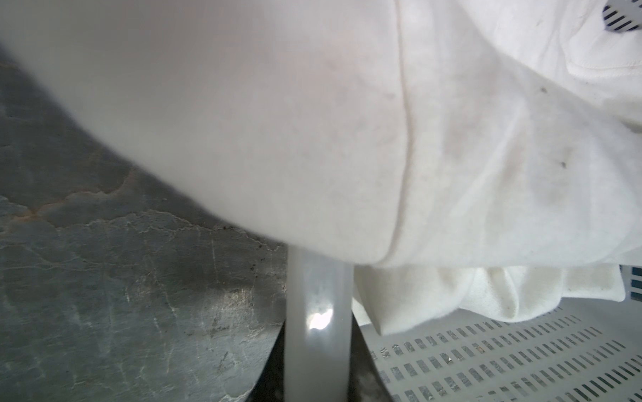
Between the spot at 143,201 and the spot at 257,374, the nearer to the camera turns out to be the spot at 143,201.
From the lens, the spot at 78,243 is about 12.3 cm away.
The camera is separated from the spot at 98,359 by 13.0 cm.
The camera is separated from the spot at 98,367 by 13.0 cm.
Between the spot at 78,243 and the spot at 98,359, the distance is 5.9 cm.
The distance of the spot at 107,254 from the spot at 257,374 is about 11.2 cm.
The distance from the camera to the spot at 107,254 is 12.7 cm.
